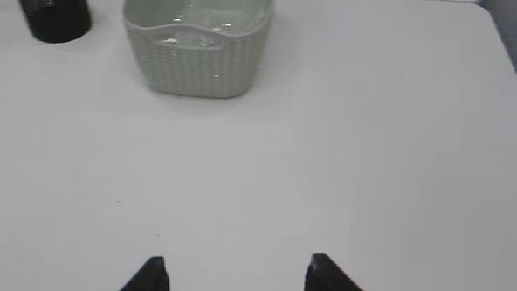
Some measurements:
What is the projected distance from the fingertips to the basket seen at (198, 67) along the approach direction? 35.0 cm.
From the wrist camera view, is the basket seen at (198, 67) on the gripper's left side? Yes.
